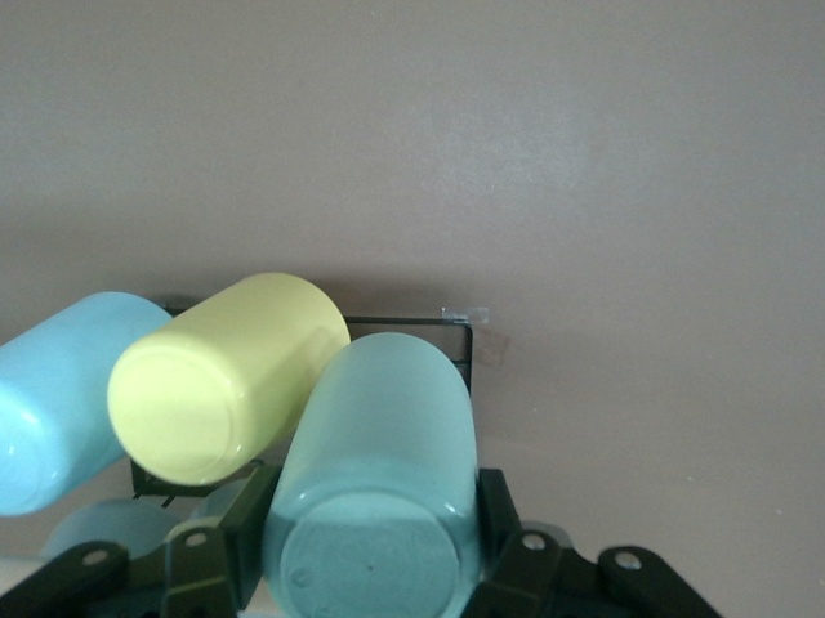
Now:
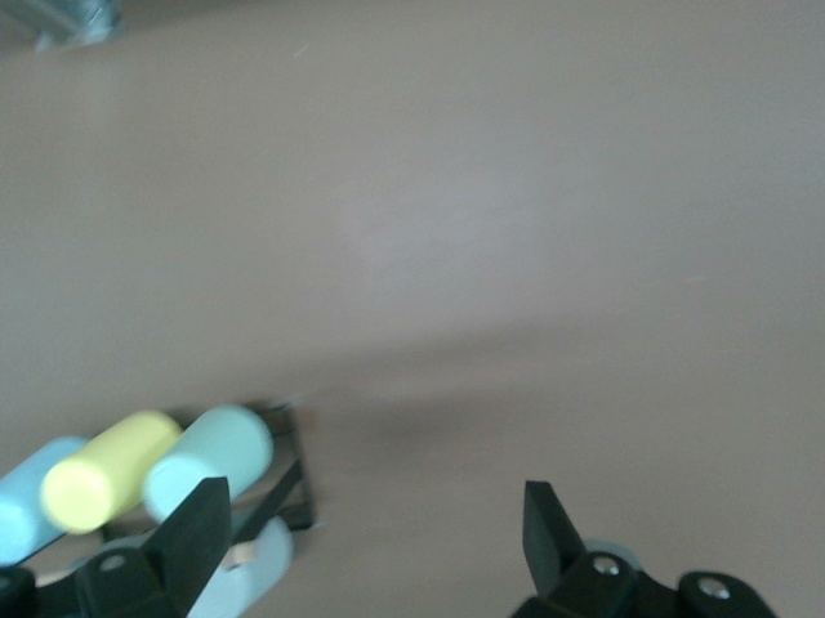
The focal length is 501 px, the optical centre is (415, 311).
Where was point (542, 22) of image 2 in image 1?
out of view
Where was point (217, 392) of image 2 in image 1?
[359, 273]
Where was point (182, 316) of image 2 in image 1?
[331, 135]
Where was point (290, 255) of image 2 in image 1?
[540, 76]
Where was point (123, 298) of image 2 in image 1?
[235, 80]
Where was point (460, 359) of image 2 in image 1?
[753, 310]
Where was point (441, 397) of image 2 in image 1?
[705, 359]
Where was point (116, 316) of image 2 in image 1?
[217, 109]
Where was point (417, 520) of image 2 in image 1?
[609, 526]
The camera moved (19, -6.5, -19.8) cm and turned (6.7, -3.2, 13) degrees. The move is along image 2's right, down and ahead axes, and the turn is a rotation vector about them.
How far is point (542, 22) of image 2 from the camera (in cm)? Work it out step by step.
Same point in image 1: out of view, so can't triangulate
Estimated depth ≈ 48.2 cm
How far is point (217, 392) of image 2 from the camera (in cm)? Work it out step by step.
Same point in image 1: (359, 273)
Lens distortion: small
Without the rotation = (359, 273) rotated by (-6.7, 3.2, -13) degrees = (387, 342)
Disparity in x = 387 - 217 = 170 px
Pixels from centre = 387 - 415 = -28 px
Depth = (focal length * move right - pixels from centre * move ahead) / disparity = (501 * 19 - (-28) * (-19.8)) / 170 = (9519 - 554.4) / 170 = 8964.6 / 170 = 52.7 cm
